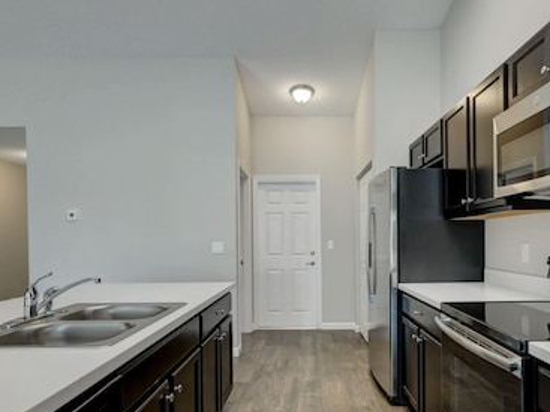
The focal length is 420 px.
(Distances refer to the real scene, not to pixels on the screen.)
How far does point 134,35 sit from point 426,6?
2.52 metres

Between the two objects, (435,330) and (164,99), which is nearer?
(435,330)

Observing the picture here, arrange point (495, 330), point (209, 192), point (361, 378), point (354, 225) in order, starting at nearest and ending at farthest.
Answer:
point (495, 330)
point (361, 378)
point (209, 192)
point (354, 225)

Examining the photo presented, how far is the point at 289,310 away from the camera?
18.5 feet

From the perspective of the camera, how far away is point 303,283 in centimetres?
564

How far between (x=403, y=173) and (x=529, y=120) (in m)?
1.23

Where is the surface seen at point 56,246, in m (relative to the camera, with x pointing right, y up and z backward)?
(-2.12, -0.42, -4.30)

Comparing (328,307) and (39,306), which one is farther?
(328,307)

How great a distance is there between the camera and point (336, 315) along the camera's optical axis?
549cm

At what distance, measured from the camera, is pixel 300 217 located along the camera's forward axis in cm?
571

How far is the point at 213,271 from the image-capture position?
4.15 m

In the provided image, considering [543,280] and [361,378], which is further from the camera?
[361,378]

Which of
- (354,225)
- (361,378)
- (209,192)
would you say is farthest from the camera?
(354,225)

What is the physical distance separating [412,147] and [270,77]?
6.45 feet

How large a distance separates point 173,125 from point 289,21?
4.87 ft

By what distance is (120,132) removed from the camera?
436 centimetres

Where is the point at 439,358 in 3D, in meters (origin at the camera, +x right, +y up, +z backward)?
(0.84, -0.77, -2.00)

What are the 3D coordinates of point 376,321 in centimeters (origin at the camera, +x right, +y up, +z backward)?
(82, -92, -323)

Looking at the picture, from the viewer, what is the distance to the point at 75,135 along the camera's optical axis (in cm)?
438

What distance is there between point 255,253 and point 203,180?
5.79 feet

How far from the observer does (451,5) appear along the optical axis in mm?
3432

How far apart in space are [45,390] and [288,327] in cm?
493

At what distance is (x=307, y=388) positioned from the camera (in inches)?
129
